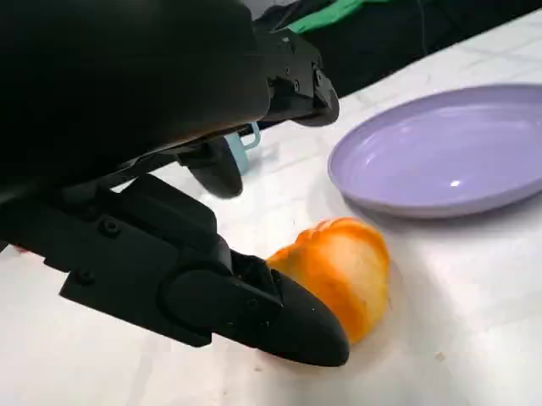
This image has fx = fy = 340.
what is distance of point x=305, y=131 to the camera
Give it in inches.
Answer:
about 20.1 inches
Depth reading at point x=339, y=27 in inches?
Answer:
about 36.8 inches
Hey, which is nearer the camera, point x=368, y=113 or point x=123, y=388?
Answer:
point x=123, y=388
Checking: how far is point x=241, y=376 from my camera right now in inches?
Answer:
about 8.0 inches
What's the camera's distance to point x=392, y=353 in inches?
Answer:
about 6.9 inches
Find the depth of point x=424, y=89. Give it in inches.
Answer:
about 18.0 inches
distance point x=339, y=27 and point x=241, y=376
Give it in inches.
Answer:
about 38.2 inches
